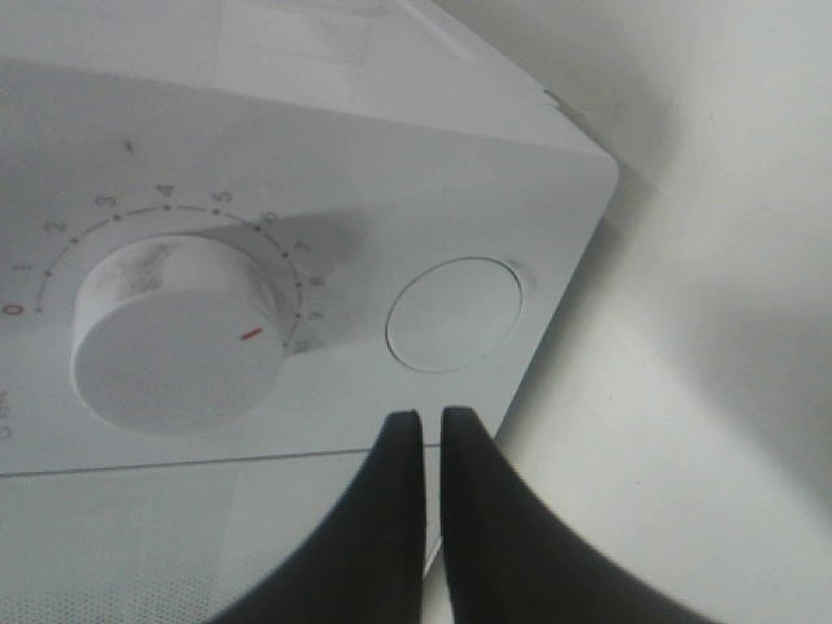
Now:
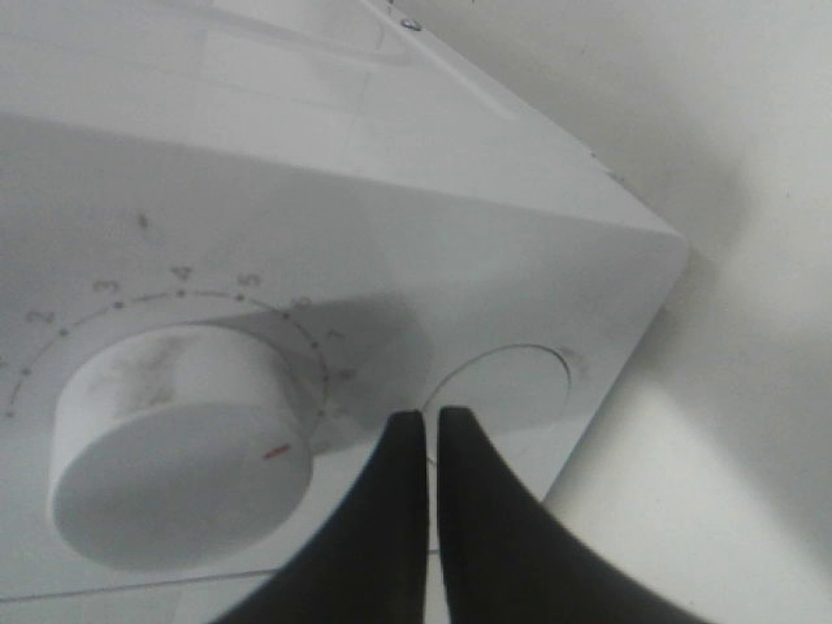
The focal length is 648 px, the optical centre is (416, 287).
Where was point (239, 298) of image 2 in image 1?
[216, 212]
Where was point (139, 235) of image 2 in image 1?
[128, 158]
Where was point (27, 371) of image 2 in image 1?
[49, 273]
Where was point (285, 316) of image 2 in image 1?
[256, 229]
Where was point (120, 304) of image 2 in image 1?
[118, 217]
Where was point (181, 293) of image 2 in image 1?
[166, 207]
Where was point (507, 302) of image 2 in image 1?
[453, 216]
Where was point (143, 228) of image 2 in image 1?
[131, 151]
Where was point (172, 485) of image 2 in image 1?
[167, 360]
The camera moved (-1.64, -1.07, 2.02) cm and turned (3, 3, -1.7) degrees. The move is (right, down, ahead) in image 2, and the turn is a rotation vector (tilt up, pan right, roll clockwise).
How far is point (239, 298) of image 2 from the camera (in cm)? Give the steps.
Match in image 1: (216, 212)
Lens distortion: small
Without the rotation = (216, 212) rotated by (-3, -3, 1.7) degrees = (181, 239)
Disparity in y = 239 - 298 = -59 px
Pixels from centre = 239 - 287 = -48 px
Depth = (focal length × move down - pixels from centre × move ahead) / disparity = (648 × (-1.07) - (-48) × 2.02) / (-59) = (-693.36 - (-96.96)) / (-59) = -596.4 / (-59) = 10.1 cm
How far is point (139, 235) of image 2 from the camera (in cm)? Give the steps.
Match in image 1: (128, 158)
Lens distortion: small
Without the rotation = (128, 158) rotated by (-3, -3, 1.7) degrees = (93, 181)
Disparity in y = 181 - 235 = -54 px
Pixels from centre = 181 - 287 = -106 px
Depth = (focal length × move down - pixels from centre × move ahead) / disparity = (648 × (-1.07) - (-106) × 2.02) / (-54) = (-693.36 - (-214.12)) / (-54) = -479.24 / (-54) = 8.9 cm
